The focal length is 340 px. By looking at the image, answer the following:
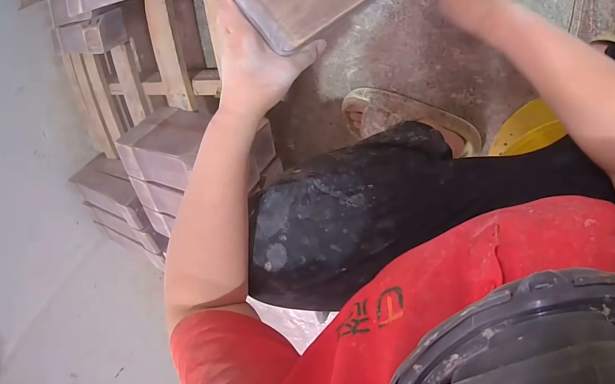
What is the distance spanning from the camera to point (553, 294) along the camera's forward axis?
7.8 cm

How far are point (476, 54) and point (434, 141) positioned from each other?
0.167 m

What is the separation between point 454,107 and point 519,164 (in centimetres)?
20.3

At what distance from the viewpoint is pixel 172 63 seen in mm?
613

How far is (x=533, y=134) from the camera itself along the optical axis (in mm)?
416

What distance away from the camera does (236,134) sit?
0.974 ft

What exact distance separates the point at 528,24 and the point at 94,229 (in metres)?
1.313

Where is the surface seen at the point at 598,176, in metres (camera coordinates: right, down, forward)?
(0.290, -0.006, 0.252)

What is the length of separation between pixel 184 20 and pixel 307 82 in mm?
337

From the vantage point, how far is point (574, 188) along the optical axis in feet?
0.857

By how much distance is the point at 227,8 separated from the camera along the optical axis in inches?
10.90

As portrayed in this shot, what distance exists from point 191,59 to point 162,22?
0.533 feet

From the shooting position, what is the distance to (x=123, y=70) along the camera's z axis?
0.701 metres

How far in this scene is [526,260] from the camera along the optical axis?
169 millimetres

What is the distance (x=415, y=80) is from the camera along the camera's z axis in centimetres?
53.3

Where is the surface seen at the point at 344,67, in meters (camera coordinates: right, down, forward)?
(0.062, -0.223, 0.579)

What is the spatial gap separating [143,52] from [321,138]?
0.568 metres

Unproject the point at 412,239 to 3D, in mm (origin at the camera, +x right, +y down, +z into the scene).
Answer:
(105, 50, 334)
